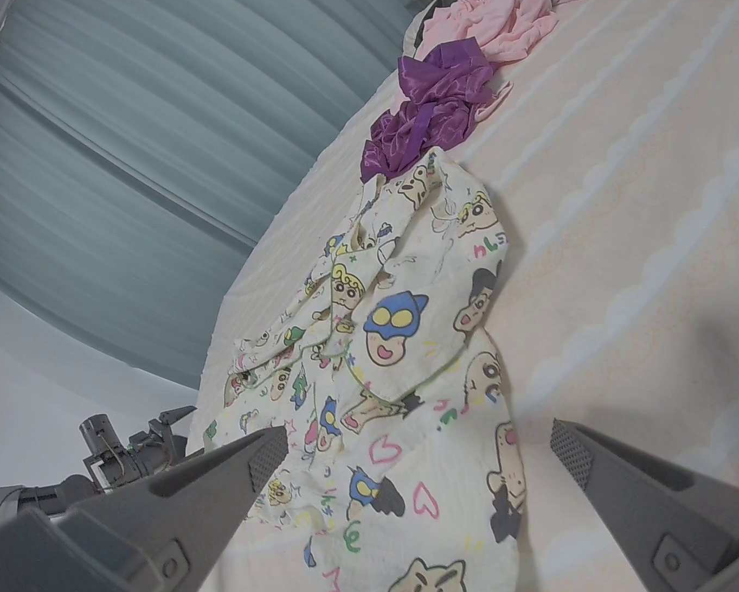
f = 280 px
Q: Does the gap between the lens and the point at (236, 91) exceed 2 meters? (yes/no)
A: No
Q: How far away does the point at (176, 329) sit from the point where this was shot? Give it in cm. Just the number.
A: 186.0
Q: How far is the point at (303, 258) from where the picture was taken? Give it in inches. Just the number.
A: 22.0
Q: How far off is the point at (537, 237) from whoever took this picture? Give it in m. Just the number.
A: 0.166
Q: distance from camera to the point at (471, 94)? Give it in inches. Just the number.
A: 10.3
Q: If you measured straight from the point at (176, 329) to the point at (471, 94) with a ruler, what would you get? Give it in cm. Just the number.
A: 225.7
